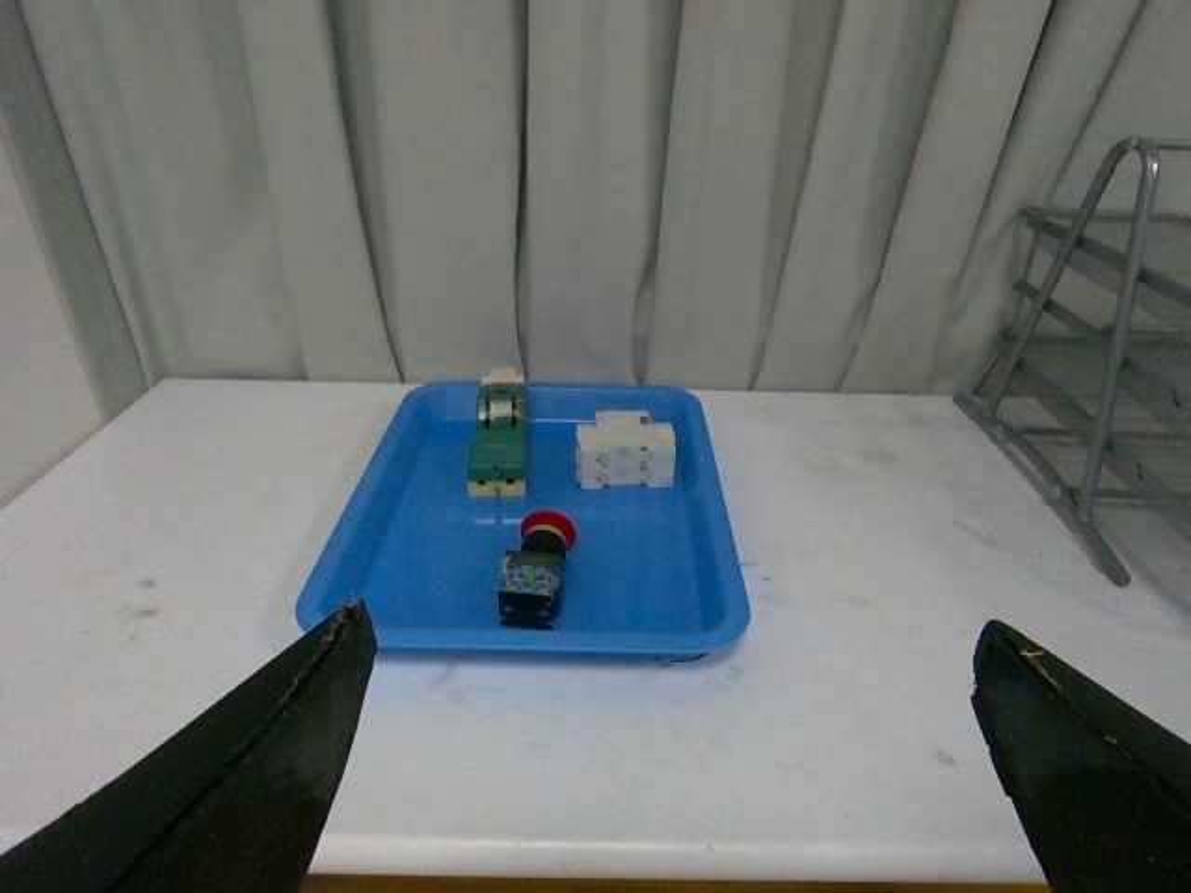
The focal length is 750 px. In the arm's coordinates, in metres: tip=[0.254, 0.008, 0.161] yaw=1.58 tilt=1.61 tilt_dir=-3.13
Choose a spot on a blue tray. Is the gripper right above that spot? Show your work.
Blue tray: at (708, 588)
Spot straight below the gripper: below the picture
Error right in the picture ≈ 0.069 m
Error up in the picture ≈ 0.306 m
Picture right, in the arm's axes = (cos(yaw), sin(yaw)) = (cos(1.58), sin(1.58)) = (-0.009, 1.000)
Picture up, in the arm's axes = (-sin(yaw), cos(yaw)) = (-1.000, -0.009)
Move = error right × picture right + error up × picture up = 0.069 × (-0.009, 1.000) + 0.306 × (-1.000, -0.009) = (-0.307, 0.066) m
Target = tip + move = (0.254, 0.008) + (-0.307, 0.066) = (-0.053, 0.074) m
Length of the move = √((-0.307)² + 0.066²) = 0.314 m
Lined up (within 0.02 m)? 0.314 ≥ 0.02, so no
